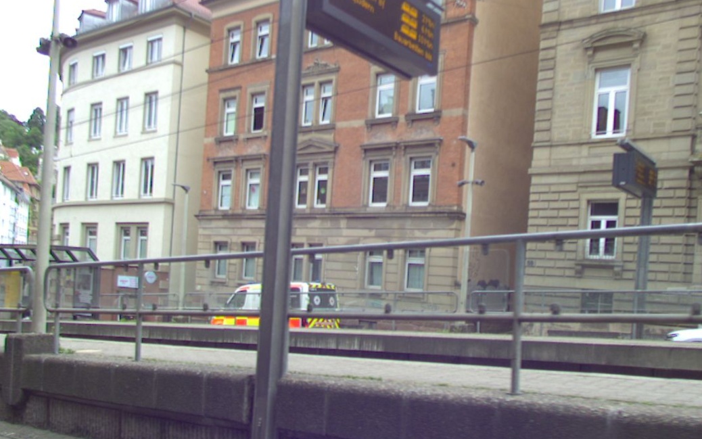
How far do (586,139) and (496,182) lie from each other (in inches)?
225

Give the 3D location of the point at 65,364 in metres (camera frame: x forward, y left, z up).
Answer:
(6.05, 2.63, -1.29)

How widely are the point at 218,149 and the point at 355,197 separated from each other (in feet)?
29.3

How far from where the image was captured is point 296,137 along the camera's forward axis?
484 centimetres

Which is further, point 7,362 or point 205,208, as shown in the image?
point 205,208

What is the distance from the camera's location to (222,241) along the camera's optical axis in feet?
107

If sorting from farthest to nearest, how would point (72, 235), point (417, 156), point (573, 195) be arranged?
point (72, 235) > point (417, 156) > point (573, 195)

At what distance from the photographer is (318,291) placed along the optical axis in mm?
22210

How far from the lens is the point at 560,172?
22.8 meters

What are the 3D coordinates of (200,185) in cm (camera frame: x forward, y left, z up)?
(3748, 832, 182)

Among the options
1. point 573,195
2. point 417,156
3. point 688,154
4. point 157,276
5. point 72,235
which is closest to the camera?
point 688,154

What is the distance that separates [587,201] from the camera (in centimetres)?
2229

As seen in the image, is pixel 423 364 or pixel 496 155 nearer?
pixel 423 364

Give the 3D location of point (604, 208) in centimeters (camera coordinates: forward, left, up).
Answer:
(2611, -965, 38)

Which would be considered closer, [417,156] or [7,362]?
[7,362]

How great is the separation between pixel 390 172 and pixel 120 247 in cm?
1848

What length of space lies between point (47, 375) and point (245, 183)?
85.5ft

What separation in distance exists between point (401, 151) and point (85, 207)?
22072 millimetres

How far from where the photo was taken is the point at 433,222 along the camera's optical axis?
2563cm

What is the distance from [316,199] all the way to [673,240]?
47.4 feet

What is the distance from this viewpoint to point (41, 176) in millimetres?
7074

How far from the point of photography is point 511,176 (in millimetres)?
28872

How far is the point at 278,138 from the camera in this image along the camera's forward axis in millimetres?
4785
